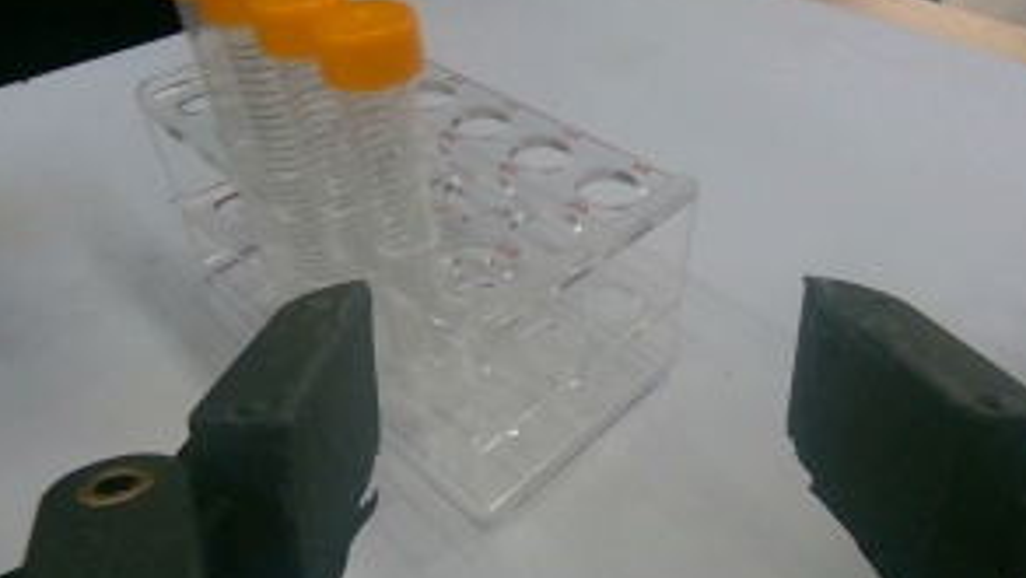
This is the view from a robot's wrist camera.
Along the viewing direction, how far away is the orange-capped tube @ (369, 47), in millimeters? Close to 141 mm.
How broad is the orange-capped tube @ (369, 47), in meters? Maybe 0.020 m.
